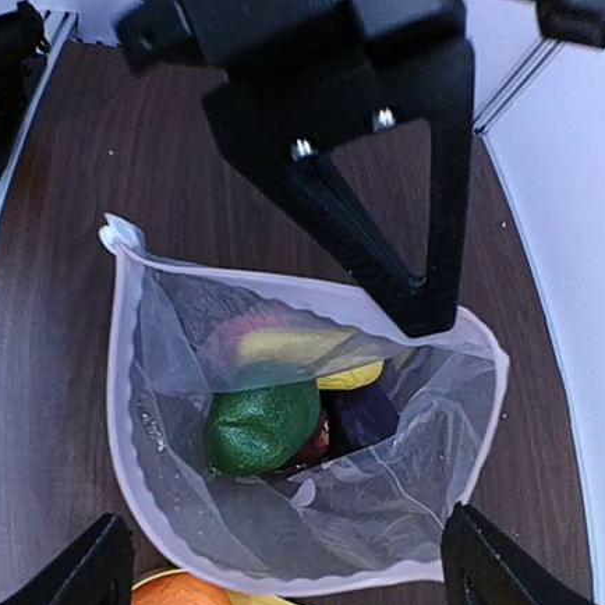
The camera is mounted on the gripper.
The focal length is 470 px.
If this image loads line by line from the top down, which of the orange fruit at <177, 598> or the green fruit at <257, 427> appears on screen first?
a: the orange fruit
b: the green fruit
b
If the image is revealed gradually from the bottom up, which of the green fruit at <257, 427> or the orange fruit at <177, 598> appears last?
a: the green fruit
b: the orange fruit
a
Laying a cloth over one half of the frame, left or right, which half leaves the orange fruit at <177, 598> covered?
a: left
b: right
a
